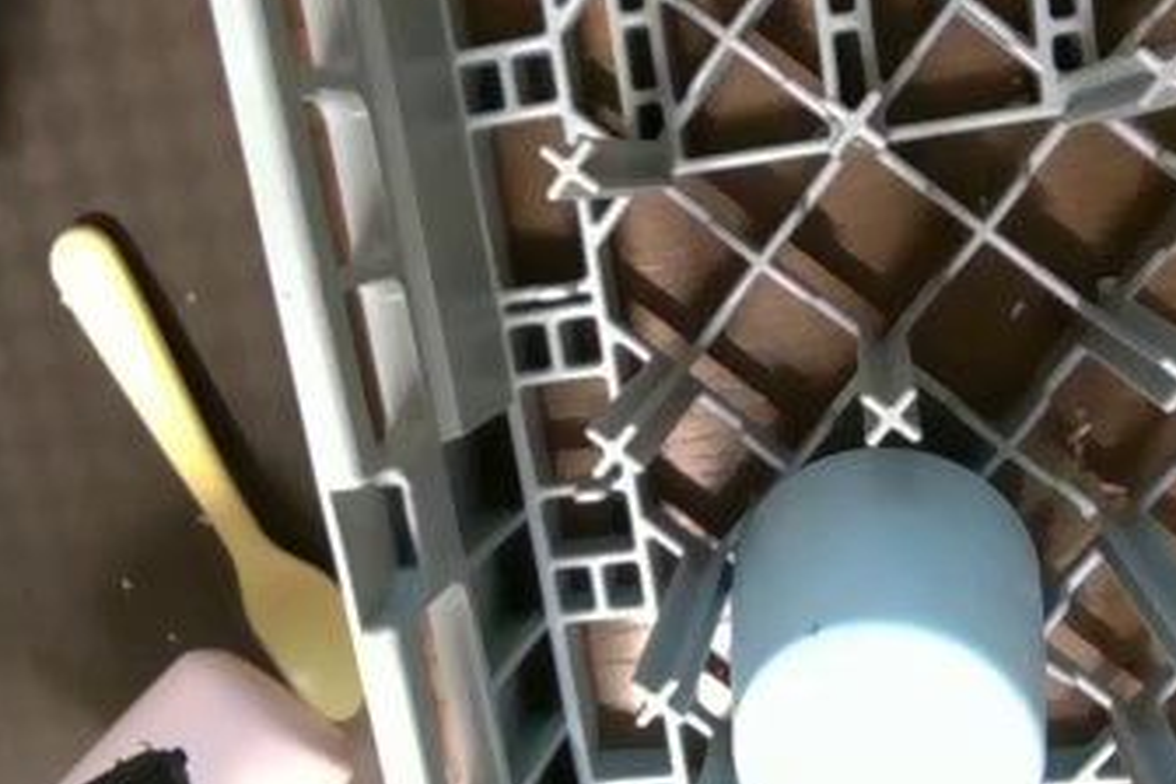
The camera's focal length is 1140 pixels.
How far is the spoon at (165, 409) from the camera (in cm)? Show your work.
Real size ≈ 16.0 cm
Edges: (56, 241), (359, 708)
Size in pixels = √((359 - 56)² + (708 - 241)²) = 557 px
Depth = focal length · real size / size in pixels = 1140 · 16.0 / 557 = 32.7 cm
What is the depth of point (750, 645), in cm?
22.1
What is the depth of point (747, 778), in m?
0.215
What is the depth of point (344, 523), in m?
0.228
